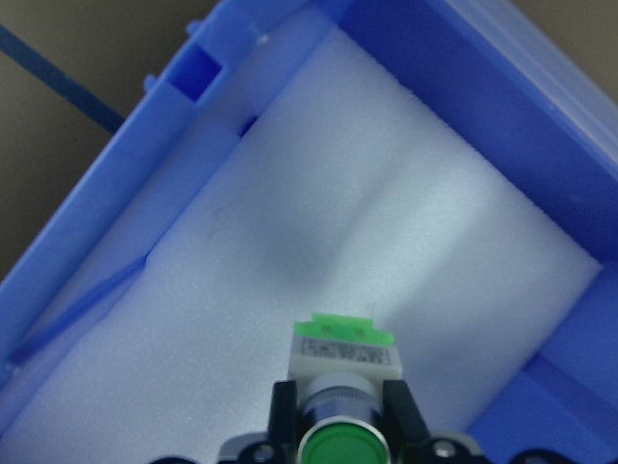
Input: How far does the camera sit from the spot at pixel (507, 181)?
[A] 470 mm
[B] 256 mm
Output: [B]
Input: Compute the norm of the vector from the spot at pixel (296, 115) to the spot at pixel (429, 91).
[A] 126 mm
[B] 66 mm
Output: [B]
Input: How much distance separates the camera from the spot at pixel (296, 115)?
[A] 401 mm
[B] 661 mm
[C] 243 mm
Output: [C]
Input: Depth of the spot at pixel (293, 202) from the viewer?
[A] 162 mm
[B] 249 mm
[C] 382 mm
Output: [B]
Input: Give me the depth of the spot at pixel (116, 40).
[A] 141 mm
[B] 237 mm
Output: [B]
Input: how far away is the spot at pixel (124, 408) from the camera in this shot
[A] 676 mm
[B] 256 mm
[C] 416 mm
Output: [B]
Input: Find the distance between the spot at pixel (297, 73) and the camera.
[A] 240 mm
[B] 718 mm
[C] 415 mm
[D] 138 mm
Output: [A]
